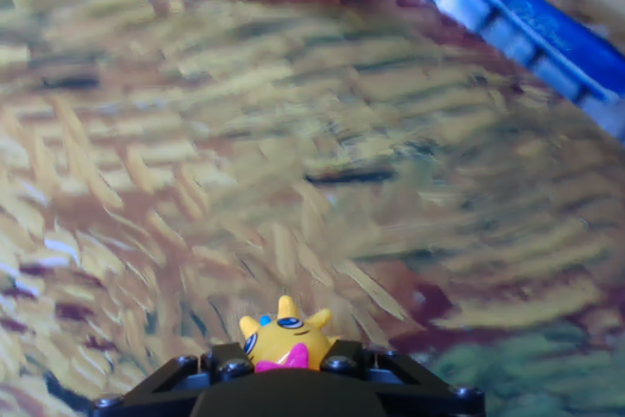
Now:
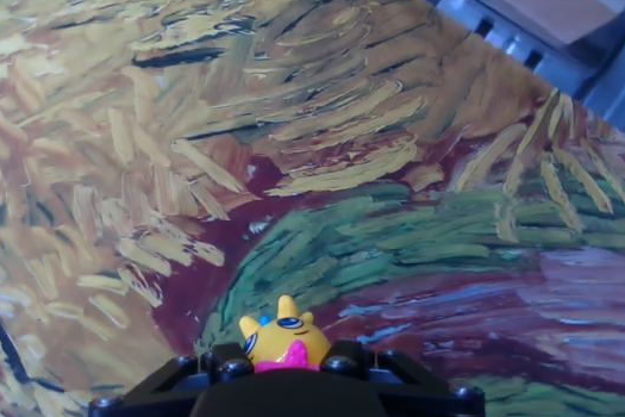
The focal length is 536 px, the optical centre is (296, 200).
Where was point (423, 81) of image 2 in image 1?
[608, 222]
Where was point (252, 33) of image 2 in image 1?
[431, 157]
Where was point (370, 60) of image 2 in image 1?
[555, 194]
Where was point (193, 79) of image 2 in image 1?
[365, 198]
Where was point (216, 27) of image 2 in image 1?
[391, 147]
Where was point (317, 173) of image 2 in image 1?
[488, 306]
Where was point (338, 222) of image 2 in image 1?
[507, 360]
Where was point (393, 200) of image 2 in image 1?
[567, 342]
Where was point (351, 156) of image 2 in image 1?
[526, 292]
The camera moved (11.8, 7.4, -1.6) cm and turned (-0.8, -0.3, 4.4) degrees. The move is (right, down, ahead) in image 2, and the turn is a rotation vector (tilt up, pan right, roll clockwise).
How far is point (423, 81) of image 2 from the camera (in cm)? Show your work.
In image 1: (608, 222)
Lens distortion: small
With the camera's turn undone = (608, 222) rotated by (0.8, 0.3, -4.4) degrees = (612, 190)
Shift in x = 612 - 423 = 189 px
Pixels from centre = 612 - 296 = 316 px
Depth = (focal length * move right - pixels from centre * move ahead) / shift = (536 * 11.8 - 316 * (-1.6)) / 189 = (6324.8 - (-505.6)) / 189 = 6830.4 / 189 = 36.1 cm
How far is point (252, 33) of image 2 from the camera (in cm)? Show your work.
In image 1: (431, 157)
Lens distortion: small
With the camera's turn undone = (431, 157) rotated by (0.8, 0.3, -4.4) degrees = (430, 139)
Shift in x = 430 - 252 = 178 px
Pixels from centre = 430 - 296 = 134 px
Depth = (focal length * move right - pixels from centre * move ahead) / shift = (536 * 11.8 - 134 * (-1.6)) / 178 = (6324.8 - (-214.4)) / 178 = 6539.2 / 178 = 36.7 cm
